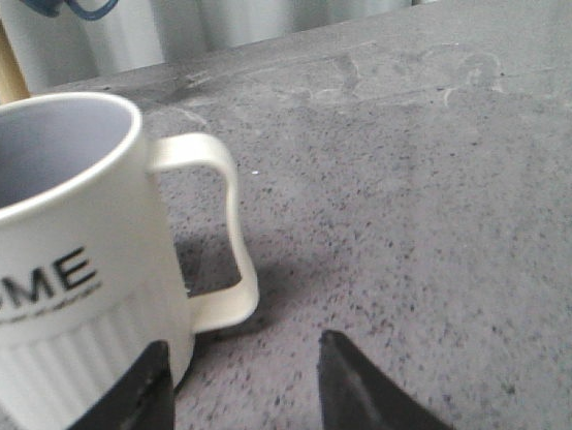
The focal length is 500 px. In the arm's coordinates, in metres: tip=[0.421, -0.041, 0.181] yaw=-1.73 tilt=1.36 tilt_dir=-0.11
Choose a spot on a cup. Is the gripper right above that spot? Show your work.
Cup: at (48, 274)
Spot straight below the gripper: below the picture
Error right in the picture ~ -0.045 m
Error up in the picture ~ 0.023 m
Picture right, in the arm's axes = (cos(yaw), sin(yaw)) = (cos(-1.73), sin(-1.73)) = (-0.159, -0.987)
Picture up, in the arm's axes = (-sin(yaw), cos(yaw)) = (0.987, -0.159)
Move = error right * picture right + error up * picture up = -0.045 * (-0.159, -0.987) + 0.023 * (0.987, -0.159) = (0.030, 0.041) m
New position = tip + move = (0.421, -0.041) + (0.030, 0.041) = (0.451, 0.000) m
Length of the move = sqrt(0.030**2 + 0.041**2) = 0.051 m
Lined up (within 0.02 m)? 0.051 >= 0.02, so no
